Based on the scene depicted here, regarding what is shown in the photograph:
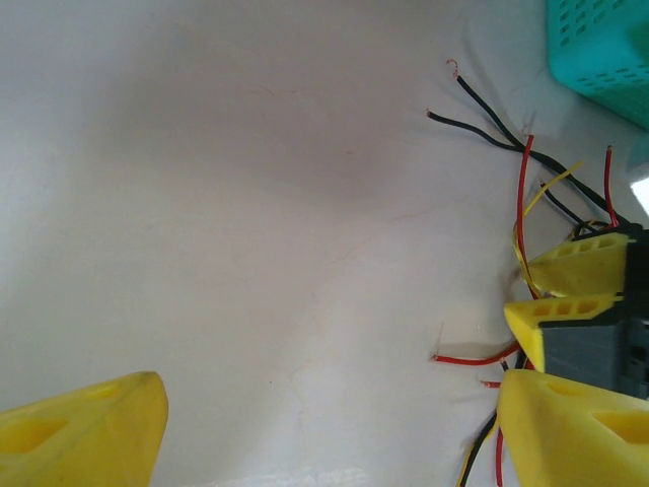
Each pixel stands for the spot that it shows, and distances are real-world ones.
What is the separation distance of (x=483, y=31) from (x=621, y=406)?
280mm

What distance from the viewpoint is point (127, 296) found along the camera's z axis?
15.8 centimetres

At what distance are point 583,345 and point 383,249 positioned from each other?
10.8 centimetres

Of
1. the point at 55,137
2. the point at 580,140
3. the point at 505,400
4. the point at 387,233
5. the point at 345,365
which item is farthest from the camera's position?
the point at 580,140

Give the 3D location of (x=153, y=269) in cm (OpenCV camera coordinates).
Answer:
(-7.1, 1.1, 16.3)

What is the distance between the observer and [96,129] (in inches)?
6.25

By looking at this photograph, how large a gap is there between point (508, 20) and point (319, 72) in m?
0.180

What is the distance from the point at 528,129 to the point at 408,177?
0.418ft

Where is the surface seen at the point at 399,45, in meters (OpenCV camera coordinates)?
(0.045, -0.120, 0.241)

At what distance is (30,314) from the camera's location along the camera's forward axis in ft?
0.467

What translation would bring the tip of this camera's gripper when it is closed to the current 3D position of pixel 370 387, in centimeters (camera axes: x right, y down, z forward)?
(2.2, 4.0, 11.2)

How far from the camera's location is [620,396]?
0.246ft

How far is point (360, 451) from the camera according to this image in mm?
199

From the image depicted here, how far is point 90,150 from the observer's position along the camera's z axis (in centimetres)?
15.7

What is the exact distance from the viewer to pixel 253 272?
183 mm

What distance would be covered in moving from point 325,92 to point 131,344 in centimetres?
15.3

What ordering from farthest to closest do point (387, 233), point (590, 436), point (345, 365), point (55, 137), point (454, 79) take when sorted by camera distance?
point (454, 79) → point (387, 233) → point (345, 365) → point (55, 137) → point (590, 436)

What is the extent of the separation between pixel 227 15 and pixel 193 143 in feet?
0.222

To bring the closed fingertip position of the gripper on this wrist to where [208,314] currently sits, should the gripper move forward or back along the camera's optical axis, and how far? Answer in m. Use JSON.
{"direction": "forward", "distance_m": 0.078}

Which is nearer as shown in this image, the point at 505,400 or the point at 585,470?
the point at 585,470

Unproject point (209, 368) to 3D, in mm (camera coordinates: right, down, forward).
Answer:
(-49, 54, 169)

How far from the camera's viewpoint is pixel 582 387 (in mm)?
79

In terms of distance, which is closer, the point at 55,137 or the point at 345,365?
the point at 55,137

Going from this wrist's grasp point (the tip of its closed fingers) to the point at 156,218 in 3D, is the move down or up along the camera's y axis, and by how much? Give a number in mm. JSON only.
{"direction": "up", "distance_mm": 45}

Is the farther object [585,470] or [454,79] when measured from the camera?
[454,79]

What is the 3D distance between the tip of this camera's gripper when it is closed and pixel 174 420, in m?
0.099

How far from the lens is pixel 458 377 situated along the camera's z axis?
0.235 meters
